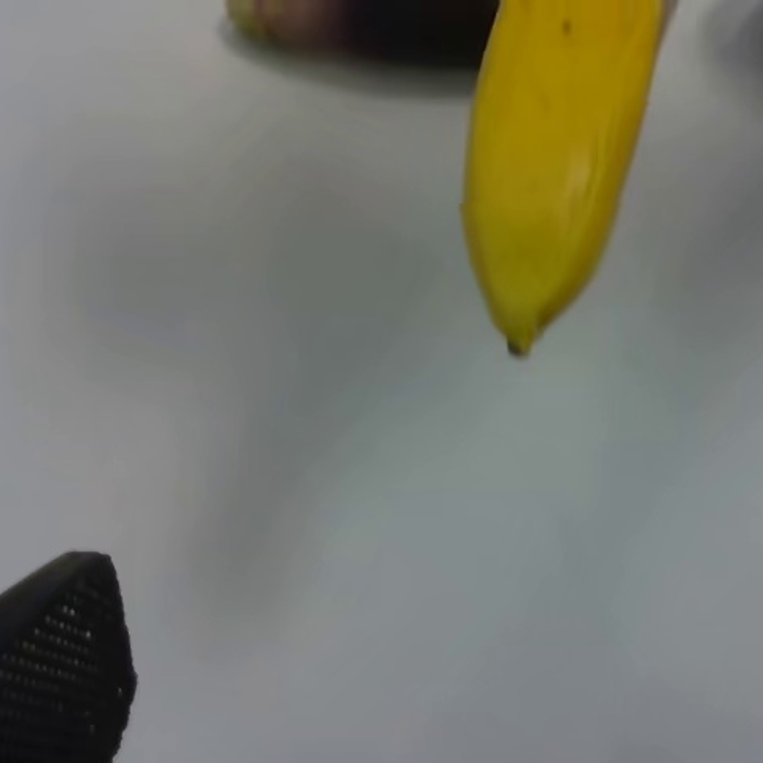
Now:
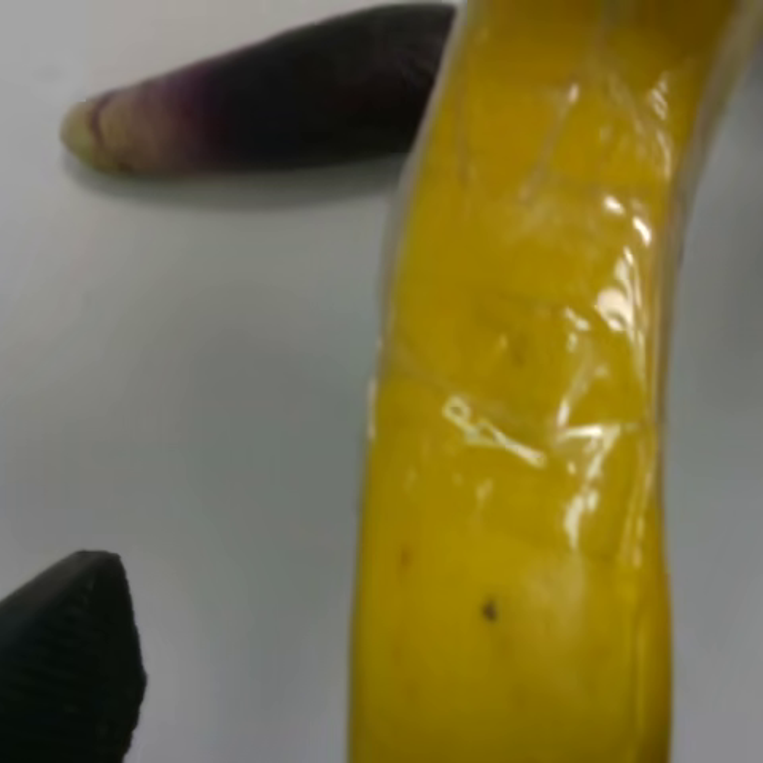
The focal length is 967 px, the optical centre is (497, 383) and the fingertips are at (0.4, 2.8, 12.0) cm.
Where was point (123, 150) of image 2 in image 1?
[275, 17]
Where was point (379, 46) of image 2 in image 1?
out of view
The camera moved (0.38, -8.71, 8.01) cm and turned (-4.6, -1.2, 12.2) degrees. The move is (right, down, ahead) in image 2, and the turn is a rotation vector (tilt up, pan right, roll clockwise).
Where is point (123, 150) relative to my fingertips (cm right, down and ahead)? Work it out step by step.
In image 1: (275, 17)
Lens distortion: small
Corrected for the turn = (275, 17) rotated by (4.6, 1.2, -12.2) degrees = (207, -16)
Parallax in y = -16 - 150 = -166 px
Pixels from centre = -16 - 383 = -399 px
Depth = (focal length * move down - pixels from centre * move ahead) / parallax = (967 * (-8.71) - (-399) * 8.01) / (-166) = (-8422.57 - (-3195.99)) / (-166) = -5226.58 / (-166) = 31.5 cm
Right of the camera ~ -12.0 cm
Down from the camera ~ -7.5 cm
From the fingertips = (right, down, depth) - fingertips = (-12.0, -7.5, 31.5) - (0.4, 2.8, 12.0) = (-12.4, -10.3, 19.5) cm
Is that point where the fingertips would close? no
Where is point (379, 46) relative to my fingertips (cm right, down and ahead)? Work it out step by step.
In image 1: out of view, so can't triangulate
Estimated depth ~ 29.1 cm
Right of the camera = (x - centre x) * depth / focal length = (379 - 497) * 29.1 / 967 = -3.6 cm
Down from the camera = (y - centre y) * depth / focal length = (46 - 383) * 29.1 / 967 = -10.1 cm
From the fingertips = (right, down, depth) - fingertips = (-3.6, -10.1, 29.1) - (0.4, 2.8, 12.0) = (-4.0, -12.9, 17.1) cm
Is that point where the fingertips would close? no
